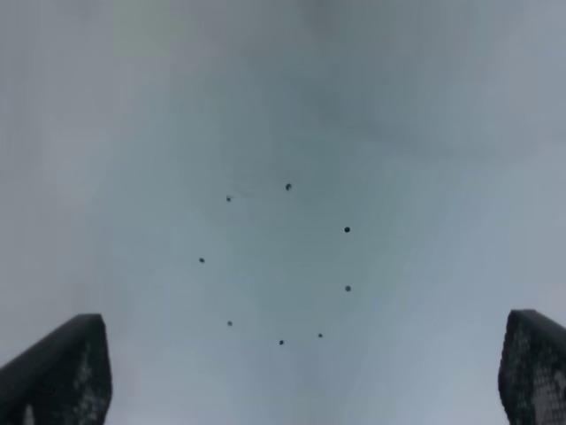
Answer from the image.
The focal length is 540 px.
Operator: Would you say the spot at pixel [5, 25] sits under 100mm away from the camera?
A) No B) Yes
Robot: A
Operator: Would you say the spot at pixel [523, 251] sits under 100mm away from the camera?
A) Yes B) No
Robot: B
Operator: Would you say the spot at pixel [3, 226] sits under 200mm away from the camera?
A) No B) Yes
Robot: A
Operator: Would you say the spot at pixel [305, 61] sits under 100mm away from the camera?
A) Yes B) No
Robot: B
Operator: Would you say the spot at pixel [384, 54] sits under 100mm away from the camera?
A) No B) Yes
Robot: A
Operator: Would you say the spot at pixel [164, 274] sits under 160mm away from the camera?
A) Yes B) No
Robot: B
